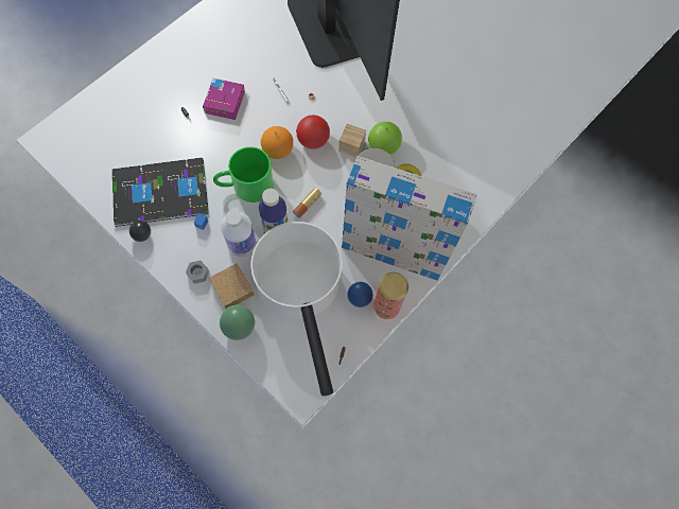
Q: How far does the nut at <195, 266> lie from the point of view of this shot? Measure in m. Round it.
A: About 1.3 m
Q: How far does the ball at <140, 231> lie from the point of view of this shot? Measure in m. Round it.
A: About 1.2 m
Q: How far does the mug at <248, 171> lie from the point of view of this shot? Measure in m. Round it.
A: About 1.3 m
